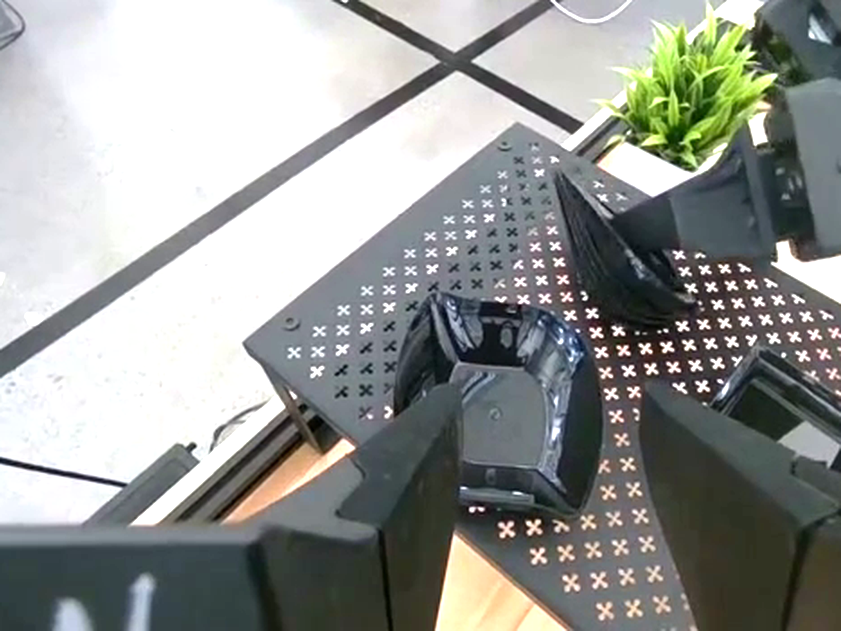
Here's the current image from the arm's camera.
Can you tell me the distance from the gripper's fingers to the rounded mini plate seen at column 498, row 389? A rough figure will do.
About 15 cm
